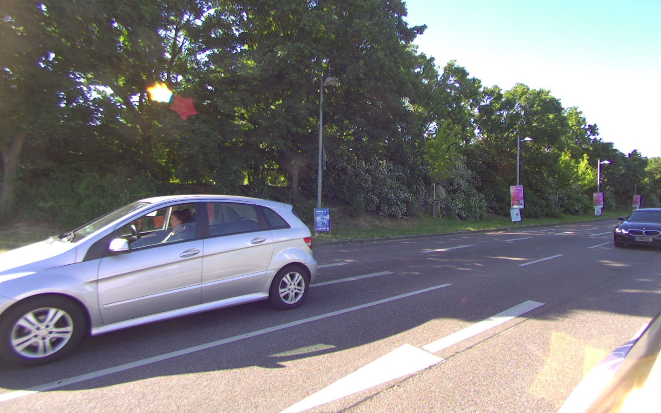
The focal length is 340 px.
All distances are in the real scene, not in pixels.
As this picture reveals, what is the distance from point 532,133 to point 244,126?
2431 cm

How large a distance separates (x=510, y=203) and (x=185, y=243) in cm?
3003

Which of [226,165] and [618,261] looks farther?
[226,165]

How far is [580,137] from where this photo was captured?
50327mm

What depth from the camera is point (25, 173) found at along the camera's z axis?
41.8 ft

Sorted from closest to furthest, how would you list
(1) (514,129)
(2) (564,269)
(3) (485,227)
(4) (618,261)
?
1. (2) (564,269)
2. (4) (618,261)
3. (3) (485,227)
4. (1) (514,129)

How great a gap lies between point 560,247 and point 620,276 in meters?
5.30

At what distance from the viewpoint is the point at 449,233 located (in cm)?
1743

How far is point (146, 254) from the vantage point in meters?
3.75

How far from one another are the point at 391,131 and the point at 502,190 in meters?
18.8

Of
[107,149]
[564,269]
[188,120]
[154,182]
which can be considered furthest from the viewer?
[107,149]

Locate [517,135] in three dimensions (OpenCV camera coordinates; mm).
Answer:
(15522, -5279, 27751)

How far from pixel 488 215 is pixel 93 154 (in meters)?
24.0

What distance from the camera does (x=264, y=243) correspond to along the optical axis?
4.62 meters

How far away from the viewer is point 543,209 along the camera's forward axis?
31.2 metres

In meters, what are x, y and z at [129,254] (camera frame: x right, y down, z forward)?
(-2.10, 0.54, 3.65)

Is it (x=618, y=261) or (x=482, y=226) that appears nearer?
(x=618, y=261)

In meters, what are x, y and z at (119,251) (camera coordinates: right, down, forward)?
(-2.18, 0.49, 3.62)

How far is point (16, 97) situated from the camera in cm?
939

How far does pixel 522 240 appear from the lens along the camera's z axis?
14.5m

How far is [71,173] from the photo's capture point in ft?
43.0

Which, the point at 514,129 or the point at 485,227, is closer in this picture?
the point at 485,227

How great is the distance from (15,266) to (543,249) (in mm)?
13167
